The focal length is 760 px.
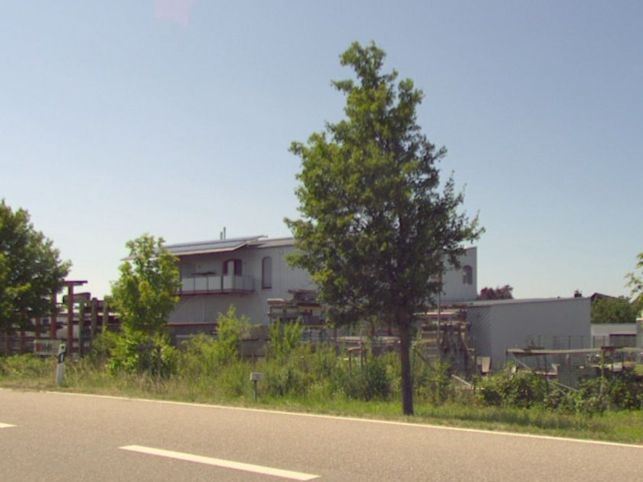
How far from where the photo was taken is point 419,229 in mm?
16900

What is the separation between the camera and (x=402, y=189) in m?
17.0

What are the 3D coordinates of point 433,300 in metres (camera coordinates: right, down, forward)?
(2.46, 1.28, 16.63)

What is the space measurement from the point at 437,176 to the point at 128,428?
370 inches

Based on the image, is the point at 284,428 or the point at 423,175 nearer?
the point at 284,428

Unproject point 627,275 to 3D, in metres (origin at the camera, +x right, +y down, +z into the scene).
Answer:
(7.54, 0.84, 18.72)

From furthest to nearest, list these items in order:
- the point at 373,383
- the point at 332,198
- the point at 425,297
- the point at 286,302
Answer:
the point at 286,302
the point at 373,383
the point at 332,198
the point at 425,297

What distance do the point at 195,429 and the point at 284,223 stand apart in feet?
26.6

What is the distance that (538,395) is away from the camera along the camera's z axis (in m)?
22.3

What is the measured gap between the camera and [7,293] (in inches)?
1202

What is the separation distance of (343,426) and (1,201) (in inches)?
1176

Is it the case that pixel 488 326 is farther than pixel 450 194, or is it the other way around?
pixel 488 326

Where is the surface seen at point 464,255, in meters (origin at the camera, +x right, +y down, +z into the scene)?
(3.23, 0.32, 17.17)

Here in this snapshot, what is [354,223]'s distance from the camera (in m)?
16.6

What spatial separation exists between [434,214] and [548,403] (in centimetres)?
821

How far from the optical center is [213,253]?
5808 centimetres

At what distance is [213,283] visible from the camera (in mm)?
57270

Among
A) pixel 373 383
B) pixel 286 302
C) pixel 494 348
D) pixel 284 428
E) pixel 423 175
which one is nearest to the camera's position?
pixel 284 428

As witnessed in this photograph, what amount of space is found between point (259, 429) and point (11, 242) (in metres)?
28.3

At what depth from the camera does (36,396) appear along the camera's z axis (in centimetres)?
731

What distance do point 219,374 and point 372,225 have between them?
16533 mm

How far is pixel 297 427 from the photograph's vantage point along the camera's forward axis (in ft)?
35.7

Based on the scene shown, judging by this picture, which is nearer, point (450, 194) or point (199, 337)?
point (450, 194)
